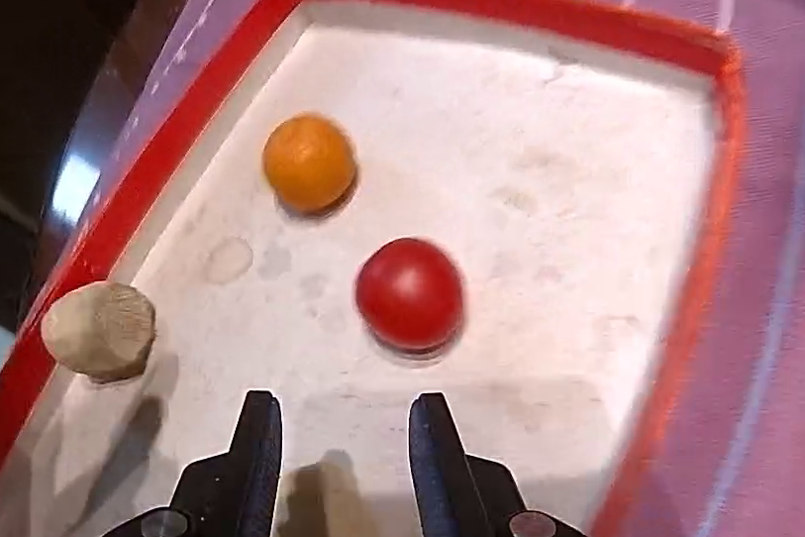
Slicing the image top to bottom at a point between the small oval orange fruit @ (311, 169) and the beige bread chunk @ (97, 330), would the beige bread chunk @ (97, 330) be in the left or right half? left
Suppose the small oval orange fruit @ (311, 169) is to be moved into the beige bread chunk @ (97, 330)'s column of the photo. Is the needed shift toward the left? yes
